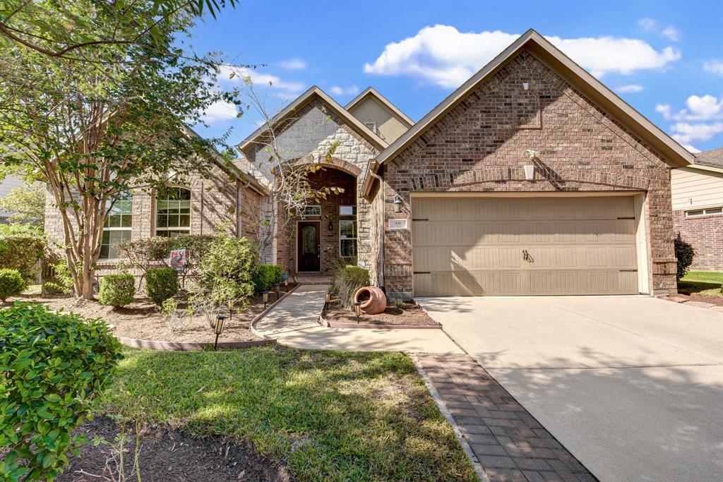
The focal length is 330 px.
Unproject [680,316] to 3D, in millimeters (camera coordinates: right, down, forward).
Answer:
(5858, 1388, 6055)

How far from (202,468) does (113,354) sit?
0.96 metres

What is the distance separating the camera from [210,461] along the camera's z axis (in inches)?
89.5

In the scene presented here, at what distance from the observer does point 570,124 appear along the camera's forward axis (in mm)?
8297

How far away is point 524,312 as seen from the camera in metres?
6.51

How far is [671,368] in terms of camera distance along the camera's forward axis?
3674 mm

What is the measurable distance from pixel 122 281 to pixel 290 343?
4691 mm

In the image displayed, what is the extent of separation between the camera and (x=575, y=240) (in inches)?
329

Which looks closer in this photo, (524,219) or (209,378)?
(209,378)

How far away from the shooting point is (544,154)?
8234 millimetres

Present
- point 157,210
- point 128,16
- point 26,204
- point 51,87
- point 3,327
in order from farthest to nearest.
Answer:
point 26,204, point 157,210, point 51,87, point 128,16, point 3,327

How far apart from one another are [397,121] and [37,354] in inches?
742

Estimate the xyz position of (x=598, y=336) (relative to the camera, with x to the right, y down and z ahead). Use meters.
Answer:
(3.54, 1.42, 4.92)

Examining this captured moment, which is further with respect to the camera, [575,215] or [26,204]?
[26,204]

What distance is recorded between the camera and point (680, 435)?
241cm

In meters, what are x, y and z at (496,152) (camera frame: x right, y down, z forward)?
(3.37, -2.22, 8.21)

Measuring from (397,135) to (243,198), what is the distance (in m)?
10.9

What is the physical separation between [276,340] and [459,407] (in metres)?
2.90

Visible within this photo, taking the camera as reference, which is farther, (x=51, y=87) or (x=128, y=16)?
(x=51, y=87)

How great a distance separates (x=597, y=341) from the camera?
15.4ft

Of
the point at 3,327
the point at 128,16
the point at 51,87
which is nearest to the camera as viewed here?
the point at 3,327

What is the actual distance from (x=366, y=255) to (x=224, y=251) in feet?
21.6

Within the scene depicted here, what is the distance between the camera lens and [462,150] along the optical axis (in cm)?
817
